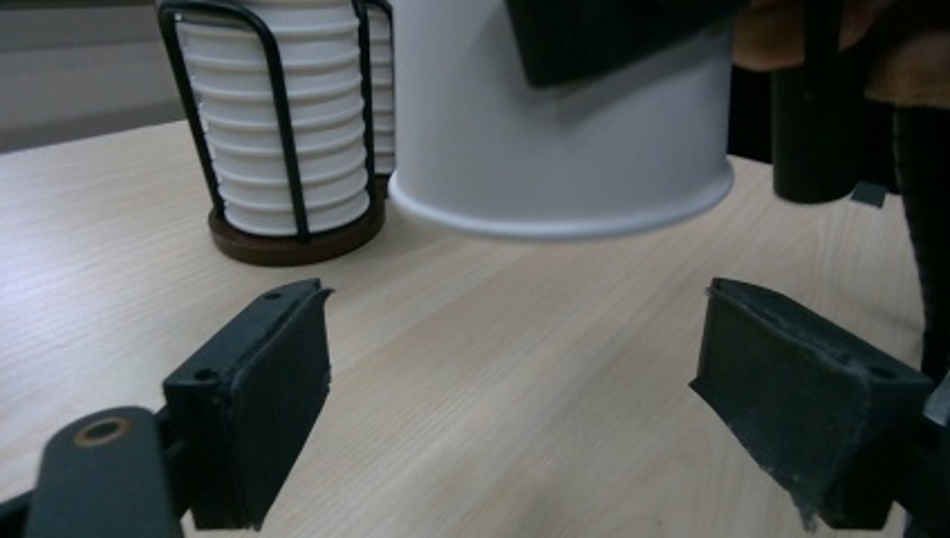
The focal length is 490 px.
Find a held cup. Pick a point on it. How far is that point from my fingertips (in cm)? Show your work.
Where the fingertips would meet: at (519, 296), depth ≈ 11.2 cm
Held cup: at (561, 124), depth ≈ 8.9 cm
Forward = object depth − fingertip depth = 8.9 − 11.2 = -2.3 cm
Right of the fingertips ≈ 0.6 cm
Down from the fingertips ≈ -3.3 cm
Total distance = √(forward² + right² + down²) = √((-2.3)² + 0.6² + (-3.3)²) = 4.1 cm
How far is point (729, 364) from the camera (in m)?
0.087
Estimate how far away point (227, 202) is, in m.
0.272
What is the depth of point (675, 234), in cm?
31.7
